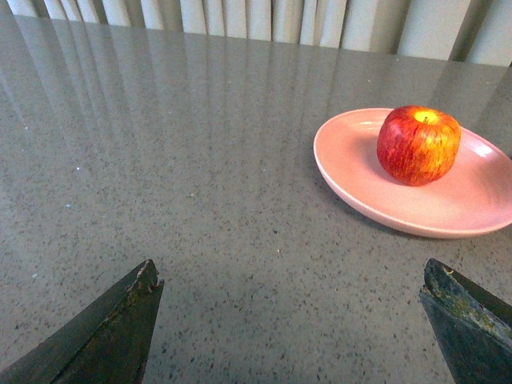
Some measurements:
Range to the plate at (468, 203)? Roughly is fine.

29 centimetres

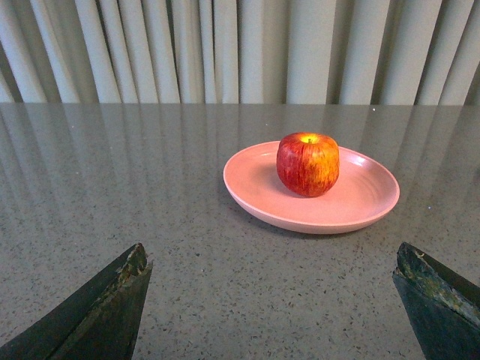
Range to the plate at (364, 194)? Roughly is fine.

34 centimetres

